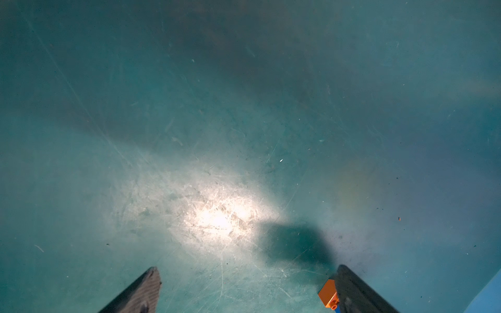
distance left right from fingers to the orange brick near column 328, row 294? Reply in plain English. Something like 12.5 cm right.
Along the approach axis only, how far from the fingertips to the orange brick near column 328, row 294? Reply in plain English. Looks like 9.4 cm.
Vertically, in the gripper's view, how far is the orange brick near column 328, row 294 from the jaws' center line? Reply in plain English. Just 20.1 cm down.
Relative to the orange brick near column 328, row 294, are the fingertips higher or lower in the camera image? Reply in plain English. In the camera image, the fingertips appear higher than the orange brick near column 328, row 294.
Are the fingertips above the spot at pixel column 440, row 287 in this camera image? Yes.
